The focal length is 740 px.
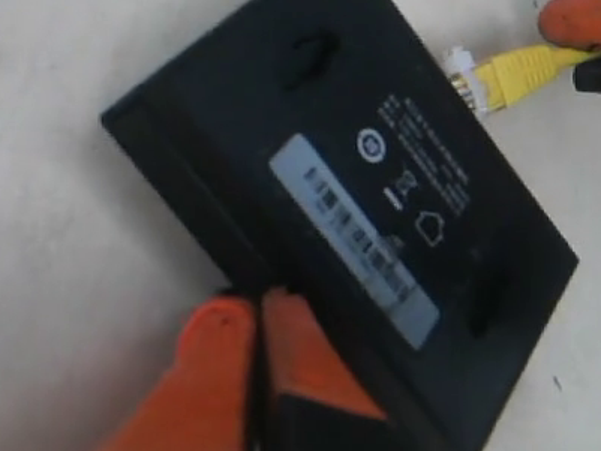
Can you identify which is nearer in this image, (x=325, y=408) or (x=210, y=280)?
(x=325, y=408)

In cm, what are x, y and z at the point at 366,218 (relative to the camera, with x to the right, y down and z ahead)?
(1.0, -0.1, 11.9)

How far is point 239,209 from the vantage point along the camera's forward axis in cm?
10.9

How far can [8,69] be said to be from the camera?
0.108 metres

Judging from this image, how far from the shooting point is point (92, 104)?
0.377ft

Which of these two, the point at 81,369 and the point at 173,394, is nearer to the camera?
the point at 173,394

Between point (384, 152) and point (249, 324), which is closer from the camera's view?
point (249, 324)

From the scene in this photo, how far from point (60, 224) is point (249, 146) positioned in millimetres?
31

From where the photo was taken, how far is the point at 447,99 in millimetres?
136

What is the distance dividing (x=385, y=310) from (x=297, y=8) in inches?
1.99

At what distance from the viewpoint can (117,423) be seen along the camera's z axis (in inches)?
4.36

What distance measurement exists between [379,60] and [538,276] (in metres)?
0.051

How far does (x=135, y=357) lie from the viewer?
4.46 inches

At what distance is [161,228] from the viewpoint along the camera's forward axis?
119 mm

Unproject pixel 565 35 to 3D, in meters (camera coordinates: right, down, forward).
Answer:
(0.067, -0.049, 0.189)

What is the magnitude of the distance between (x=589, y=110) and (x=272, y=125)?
0.405ft

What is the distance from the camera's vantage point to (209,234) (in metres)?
0.115

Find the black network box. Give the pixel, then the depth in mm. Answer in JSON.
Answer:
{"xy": [346, 171], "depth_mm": 118}
